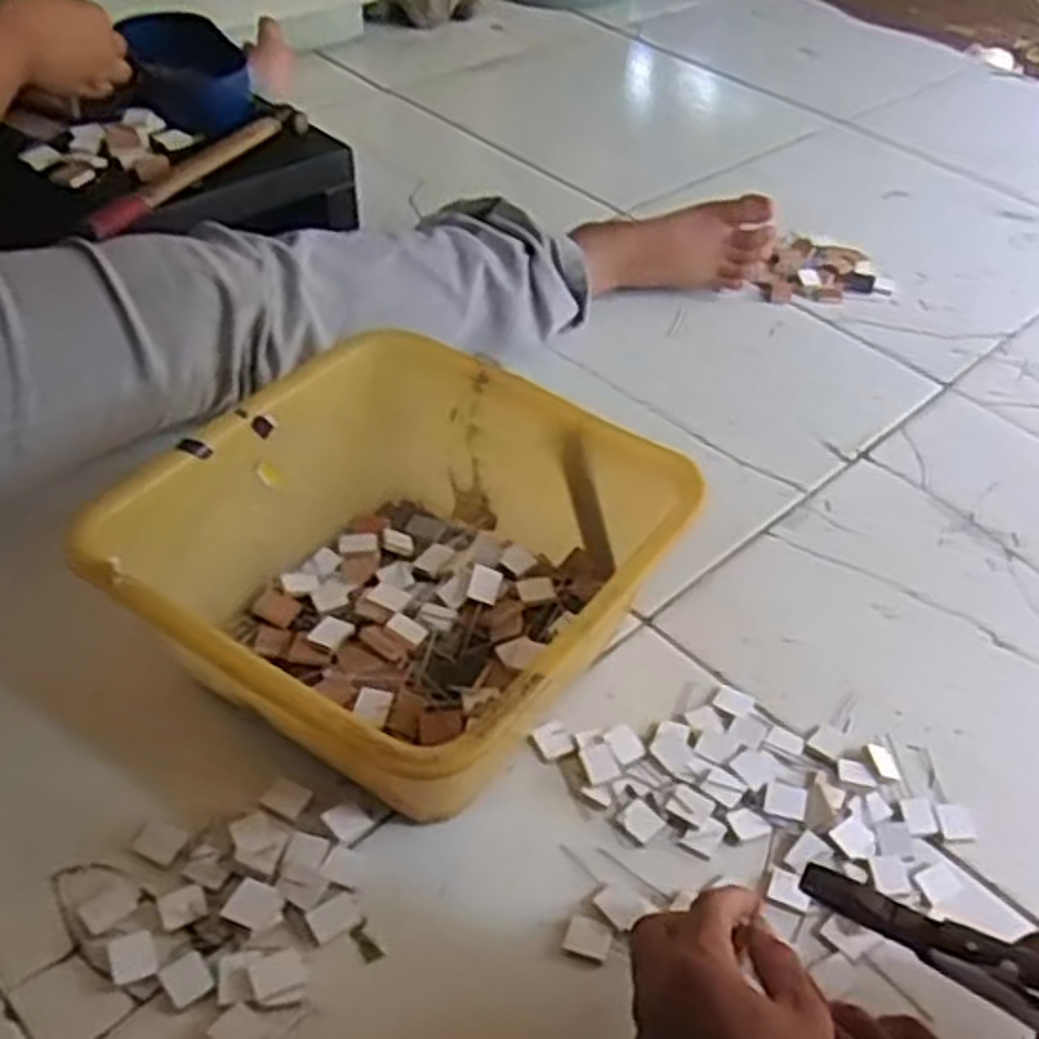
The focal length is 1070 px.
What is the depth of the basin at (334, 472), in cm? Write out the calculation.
Endpoints: (107, 490), (499, 770)
Physical span ≈ 28.7 cm
Apparent span = √((499 − 107)² + (770 − 490)²) = 482 px
Distance = focal length × physical span / apparent span = 1070 × 28.7 / 482 = 63.7 cm
